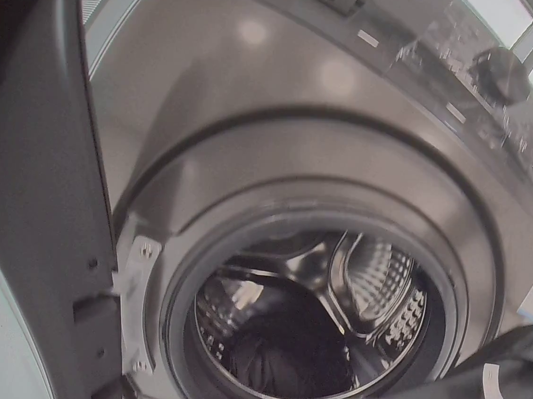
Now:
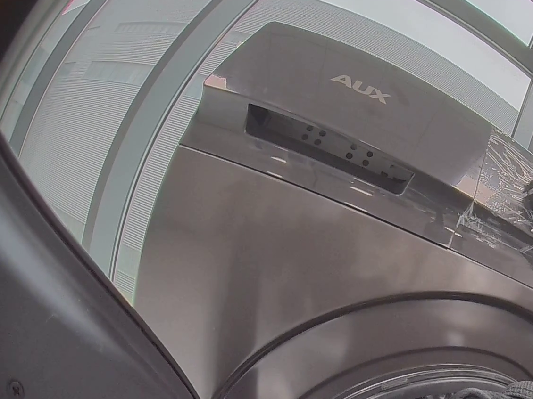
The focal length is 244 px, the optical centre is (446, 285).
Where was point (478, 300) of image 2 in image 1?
[405, 140]
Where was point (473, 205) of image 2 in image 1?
[417, 42]
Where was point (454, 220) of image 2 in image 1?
[395, 52]
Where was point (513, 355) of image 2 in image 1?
[436, 216]
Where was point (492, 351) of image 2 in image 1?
[413, 203]
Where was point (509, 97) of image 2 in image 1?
[504, 30]
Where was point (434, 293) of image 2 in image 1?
[359, 116]
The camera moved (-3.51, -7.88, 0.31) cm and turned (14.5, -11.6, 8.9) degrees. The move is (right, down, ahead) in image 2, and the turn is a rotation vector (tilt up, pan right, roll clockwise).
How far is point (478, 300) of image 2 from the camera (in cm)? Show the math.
Same point in image 1: (405, 140)
Lens distortion: too large to triangulate
Depth ≈ 20.3 cm
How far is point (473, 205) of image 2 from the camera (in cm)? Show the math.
Same point in image 1: (417, 42)
Lens distortion: too large to triangulate
Depth ≈ 17.7 cm
